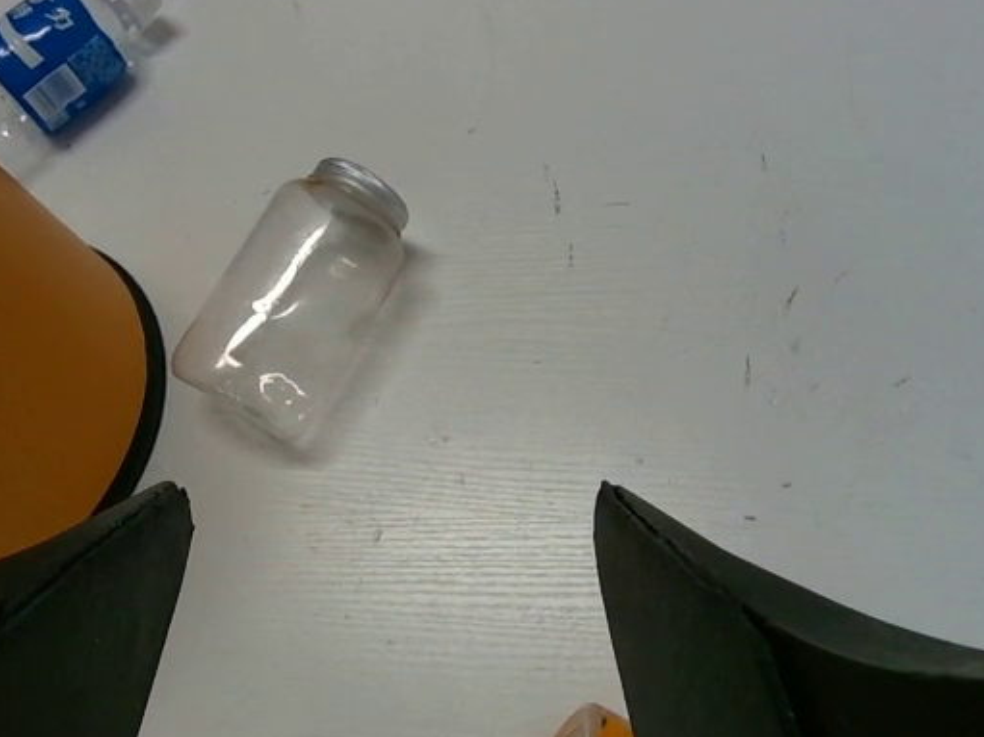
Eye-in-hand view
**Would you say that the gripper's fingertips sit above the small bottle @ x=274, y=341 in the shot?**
No.

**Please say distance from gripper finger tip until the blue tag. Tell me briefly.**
Something like 43.5 cm.

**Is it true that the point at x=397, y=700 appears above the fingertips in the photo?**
No.

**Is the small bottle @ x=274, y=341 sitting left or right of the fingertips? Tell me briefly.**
Left, as far as I can tell.

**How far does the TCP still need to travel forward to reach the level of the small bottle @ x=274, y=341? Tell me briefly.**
16.8 cm ahead.

